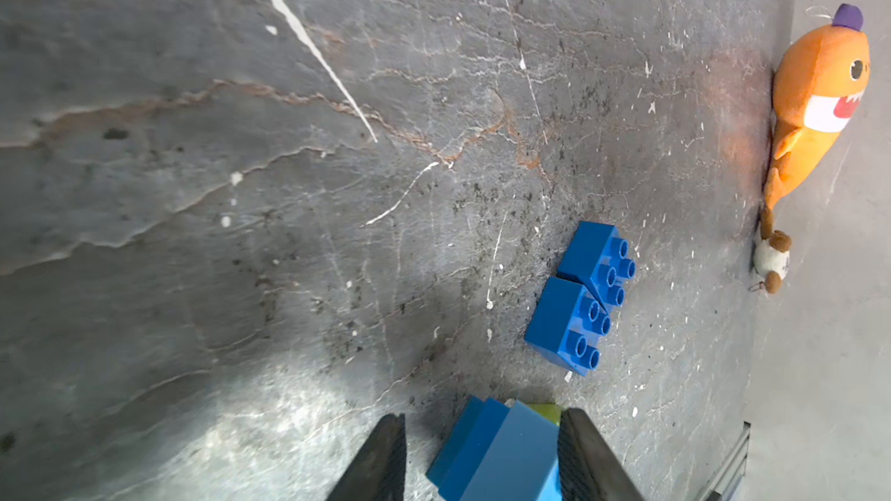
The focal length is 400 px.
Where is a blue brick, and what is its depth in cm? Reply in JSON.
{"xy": [569, 323], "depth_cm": 17.5}
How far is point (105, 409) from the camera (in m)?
0.082
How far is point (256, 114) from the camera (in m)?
0.097
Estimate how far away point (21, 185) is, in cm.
7.1
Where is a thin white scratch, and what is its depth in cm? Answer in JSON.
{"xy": [389, 210], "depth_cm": 12.6}
